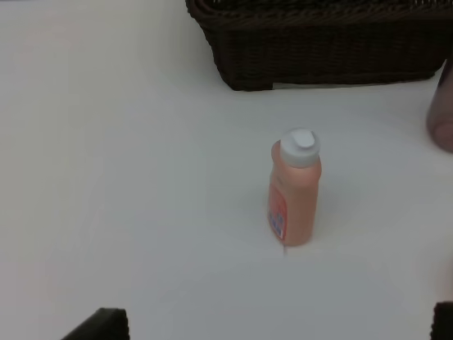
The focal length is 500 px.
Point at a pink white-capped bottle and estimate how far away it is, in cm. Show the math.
Pixel: (295, 197)
Edges: (269, 185), (317, 189)
Span in the image = sqrt((317 - 269)^2 + (189 - 185)^2) = 48 px
Actual span: about 3.8 cm
Depth = focal length * actual span / span in the image = 500 * 3.8 / 48 = 39.6 cm
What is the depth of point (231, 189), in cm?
45.6
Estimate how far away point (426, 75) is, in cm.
53.0
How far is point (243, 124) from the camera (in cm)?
50.2
